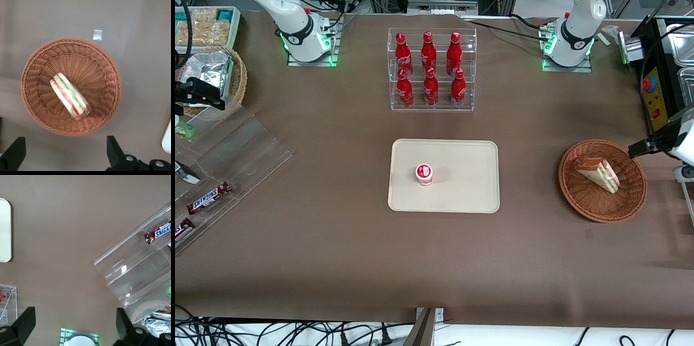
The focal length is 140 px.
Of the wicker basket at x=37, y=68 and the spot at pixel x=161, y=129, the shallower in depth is the wicker basket at x=37, y=68.
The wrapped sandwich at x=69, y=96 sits 372 mm from the camera.
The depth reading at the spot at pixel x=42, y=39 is 426 mm.
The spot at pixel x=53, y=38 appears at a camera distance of 427 mm.
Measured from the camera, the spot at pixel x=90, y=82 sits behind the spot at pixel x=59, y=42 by 71 mm.
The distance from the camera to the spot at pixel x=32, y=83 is 423 mm.
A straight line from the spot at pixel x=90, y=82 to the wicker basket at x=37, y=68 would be 172 mm long.
